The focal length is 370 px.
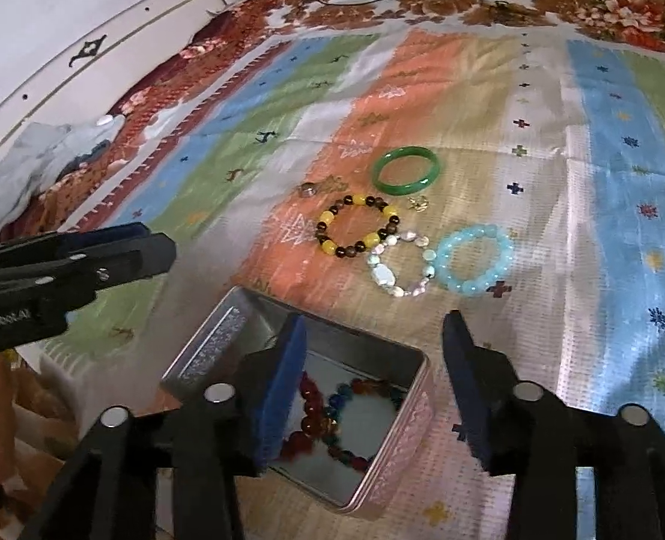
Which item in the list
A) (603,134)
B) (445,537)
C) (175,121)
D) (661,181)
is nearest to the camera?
(445,537)

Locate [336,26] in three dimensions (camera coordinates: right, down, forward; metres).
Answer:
(-0.008, -0.585, 0.757)

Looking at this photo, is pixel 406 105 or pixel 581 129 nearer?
pixel 581 129

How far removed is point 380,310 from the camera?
0.930 ft

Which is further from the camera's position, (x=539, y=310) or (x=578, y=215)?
(x=578, y=215)

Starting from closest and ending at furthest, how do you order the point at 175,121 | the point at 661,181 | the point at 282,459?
the point at 282,459
the point at 661,181
the point at 175,121

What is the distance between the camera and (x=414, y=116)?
43.6 centimetres

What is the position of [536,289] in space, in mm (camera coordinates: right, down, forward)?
(155, 18, 253)

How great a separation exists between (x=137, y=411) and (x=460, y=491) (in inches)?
10.06

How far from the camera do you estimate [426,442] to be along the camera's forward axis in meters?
0.209

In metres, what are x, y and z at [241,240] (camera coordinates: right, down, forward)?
(-0.093, -0.029, 0.369)

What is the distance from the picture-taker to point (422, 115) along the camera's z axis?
1.422 ft

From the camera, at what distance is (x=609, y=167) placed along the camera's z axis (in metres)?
0.296

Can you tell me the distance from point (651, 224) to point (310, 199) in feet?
1.143

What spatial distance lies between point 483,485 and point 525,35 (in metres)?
0.721

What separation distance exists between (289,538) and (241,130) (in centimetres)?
52.4

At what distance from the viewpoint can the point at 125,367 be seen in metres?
0.306

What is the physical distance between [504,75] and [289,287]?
1.438ft

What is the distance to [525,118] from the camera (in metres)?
0.374

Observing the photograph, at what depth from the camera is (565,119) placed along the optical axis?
13.94 inches

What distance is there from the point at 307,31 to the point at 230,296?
2.647 ft

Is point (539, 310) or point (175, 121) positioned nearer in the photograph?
point (539, 310)

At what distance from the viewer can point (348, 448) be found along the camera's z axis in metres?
0.222
